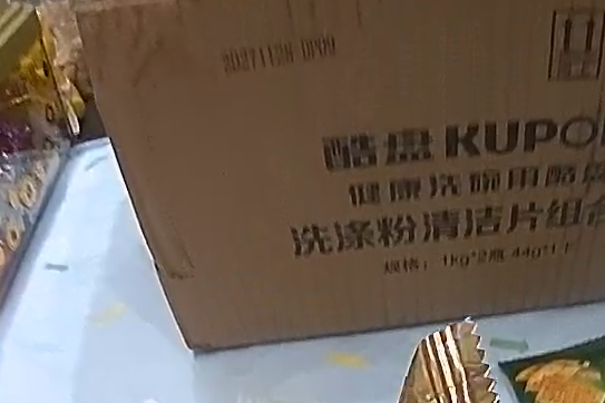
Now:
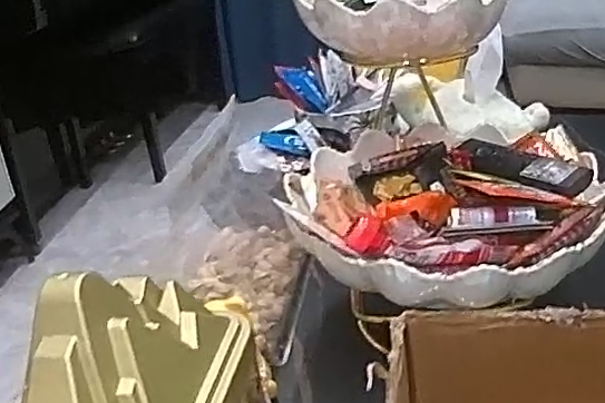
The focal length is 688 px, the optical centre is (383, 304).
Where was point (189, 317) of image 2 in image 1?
out of view
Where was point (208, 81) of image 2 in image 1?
out of view
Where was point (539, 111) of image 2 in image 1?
out of view
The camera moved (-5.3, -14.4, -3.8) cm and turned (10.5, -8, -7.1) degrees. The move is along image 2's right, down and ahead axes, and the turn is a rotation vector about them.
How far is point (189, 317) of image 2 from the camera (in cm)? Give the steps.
Same point in image 1: out of view, so can't triangulate
Depth by eye ≈ 39.3 cm
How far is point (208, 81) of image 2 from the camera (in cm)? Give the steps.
Same point in image 1: out of view, so can't triangulate
Depth by eye ≈ 249.6 cm
